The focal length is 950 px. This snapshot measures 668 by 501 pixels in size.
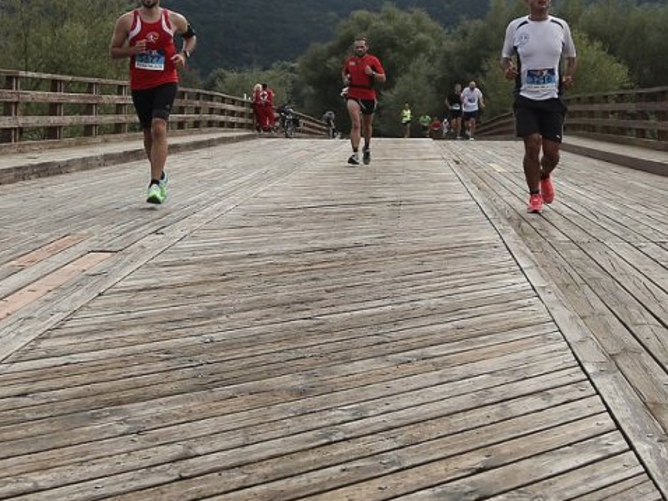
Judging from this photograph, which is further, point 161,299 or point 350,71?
point 350,71

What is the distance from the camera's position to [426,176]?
1132cm

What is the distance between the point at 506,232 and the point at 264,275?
222 centimetres

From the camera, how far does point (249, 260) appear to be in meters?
5.20

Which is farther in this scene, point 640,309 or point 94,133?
point 94,133

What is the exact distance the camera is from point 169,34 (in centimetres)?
788

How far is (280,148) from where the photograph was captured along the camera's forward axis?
19.5m

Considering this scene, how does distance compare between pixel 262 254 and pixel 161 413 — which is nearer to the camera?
pixel 161 413

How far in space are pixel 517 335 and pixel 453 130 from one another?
1614 inches

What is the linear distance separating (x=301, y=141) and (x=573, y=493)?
2240 cm

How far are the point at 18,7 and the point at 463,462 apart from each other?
112 ft

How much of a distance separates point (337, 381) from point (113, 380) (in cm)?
70

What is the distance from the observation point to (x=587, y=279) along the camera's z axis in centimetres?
472

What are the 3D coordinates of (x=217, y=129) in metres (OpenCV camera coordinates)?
(-3.12, -3.26, 25.40)

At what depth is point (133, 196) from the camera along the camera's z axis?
8.50 meters

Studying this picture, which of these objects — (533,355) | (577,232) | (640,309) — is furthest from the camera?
(577,232)

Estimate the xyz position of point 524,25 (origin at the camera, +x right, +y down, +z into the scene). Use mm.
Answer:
(1589, -1874, 7849)

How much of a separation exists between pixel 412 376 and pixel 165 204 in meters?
5.20

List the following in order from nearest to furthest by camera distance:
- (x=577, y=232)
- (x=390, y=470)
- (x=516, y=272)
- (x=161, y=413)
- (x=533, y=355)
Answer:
(x=390, y=470) → (x=161, y=413) → (x=533, y=355) → (x=516, y=272) → (x=577, y=232)

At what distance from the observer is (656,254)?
555 centimetres

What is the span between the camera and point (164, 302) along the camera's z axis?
4.12 metres

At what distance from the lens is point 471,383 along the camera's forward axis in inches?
116

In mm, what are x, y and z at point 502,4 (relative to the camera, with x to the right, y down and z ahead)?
(13004, -18993, 72754)
